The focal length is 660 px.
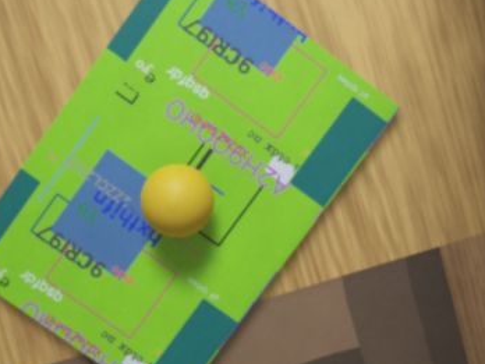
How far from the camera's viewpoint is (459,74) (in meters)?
0.407

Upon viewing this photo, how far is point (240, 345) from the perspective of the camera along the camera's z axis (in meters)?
0.425

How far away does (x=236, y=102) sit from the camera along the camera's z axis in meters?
0.405

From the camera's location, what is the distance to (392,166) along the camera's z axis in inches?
16.23

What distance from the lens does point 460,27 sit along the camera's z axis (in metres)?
0.405

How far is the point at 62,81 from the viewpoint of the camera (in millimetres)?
418

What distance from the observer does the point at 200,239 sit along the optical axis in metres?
0.411

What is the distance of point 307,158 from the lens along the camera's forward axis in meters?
0.405

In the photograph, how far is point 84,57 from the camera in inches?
16.38
